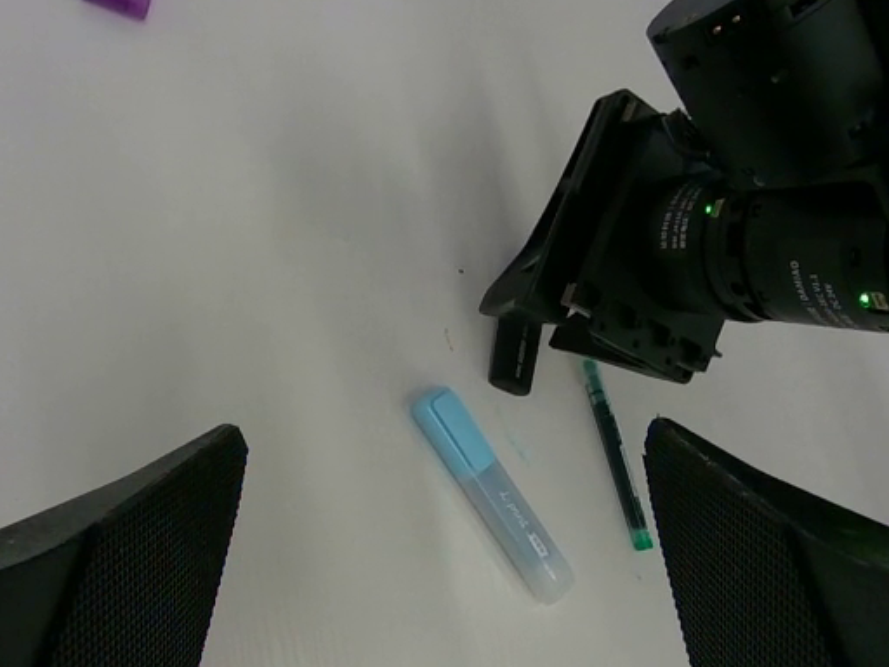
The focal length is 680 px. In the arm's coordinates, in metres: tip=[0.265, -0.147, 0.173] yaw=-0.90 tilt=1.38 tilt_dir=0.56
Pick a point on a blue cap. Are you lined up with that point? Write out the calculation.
Blue cap: at (443, 417)
Where the gripper would land, going straight down: (251, 559)
Offset right in the image ≈ 0.080 m
Offset up in the image ≈ 0.070 m
Image right, in the arm's axes = (cos(yaw), sin(yaw)) = (cos(-0.90), sin(-0.90)) = (0.622, -0.783)
Image up, in the arm's axes = (-sin(yaw), cos(yaw)) = (0.783, 0.622)
Move = offset right × image right + offset up × image up = 0.080 × (0.622, -0.783) + 0.070 × (0.783, 0.622) = (0.105, -0.019) m
New position = tip + move = (0.265, -0.147) + (0.105, -0.019) = (0.370, -0.166) m
Length of the move = √(0.105² + (-0.019)²) = 0.107 m
Lined up (within 0.02 m)? 0.107 ≥ 0.02, so no
